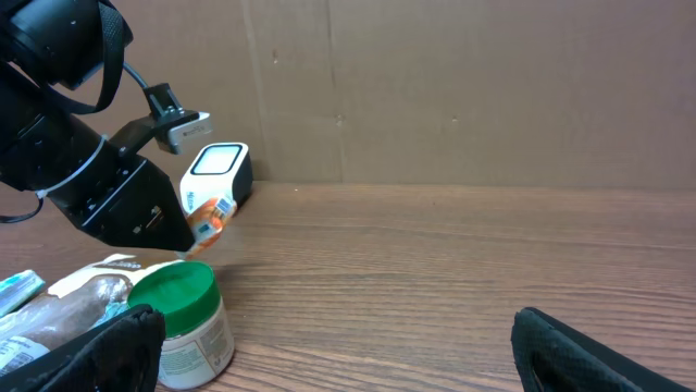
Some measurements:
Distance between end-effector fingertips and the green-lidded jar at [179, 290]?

0.224 metres from the fingertips.

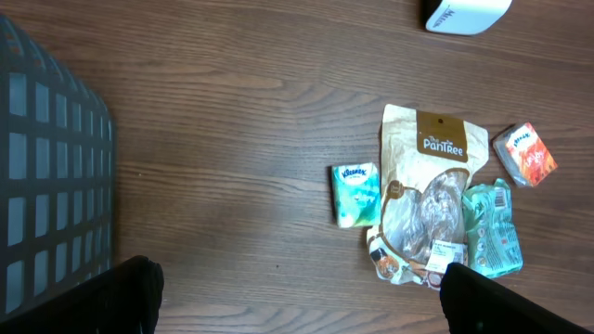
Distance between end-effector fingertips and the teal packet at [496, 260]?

0.397 metres from the fingertips.

